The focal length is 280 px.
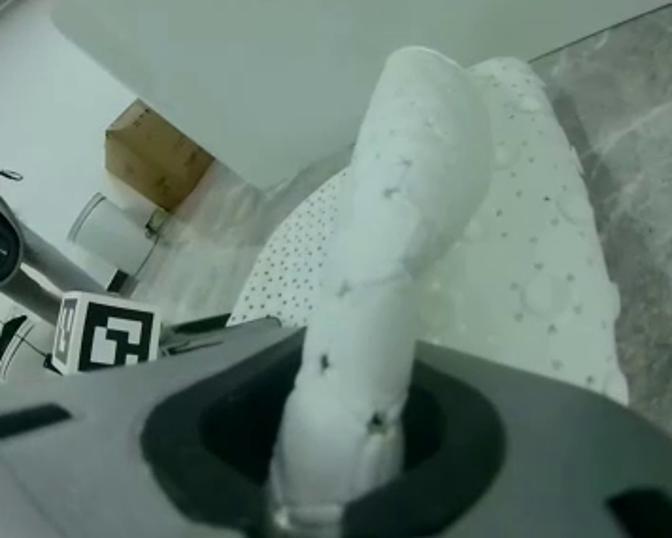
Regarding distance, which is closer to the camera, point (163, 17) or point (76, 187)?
point (163, 17)

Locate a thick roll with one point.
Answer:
[397,202]

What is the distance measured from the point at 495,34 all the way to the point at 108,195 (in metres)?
2.577

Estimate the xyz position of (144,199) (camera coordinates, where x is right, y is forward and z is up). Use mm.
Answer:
(-1570, 2041, 494)

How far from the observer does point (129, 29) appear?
0.861ft

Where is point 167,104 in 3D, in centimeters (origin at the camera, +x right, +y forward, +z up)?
(-30.5, 40.4, 27.3)

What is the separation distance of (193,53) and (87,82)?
2.561 metres

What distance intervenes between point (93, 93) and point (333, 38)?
2.697 metres

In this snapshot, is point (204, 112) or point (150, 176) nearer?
point (204, 112)

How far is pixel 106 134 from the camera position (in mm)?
1306

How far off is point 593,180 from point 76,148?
2769 mm

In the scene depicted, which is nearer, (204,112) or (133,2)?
(133,2)

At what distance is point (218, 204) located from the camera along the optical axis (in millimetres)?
847

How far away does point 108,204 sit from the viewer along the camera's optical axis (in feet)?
4.592

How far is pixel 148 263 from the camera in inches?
58.05

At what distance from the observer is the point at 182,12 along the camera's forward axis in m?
0.229

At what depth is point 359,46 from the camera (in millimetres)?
234

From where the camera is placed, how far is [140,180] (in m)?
1.709
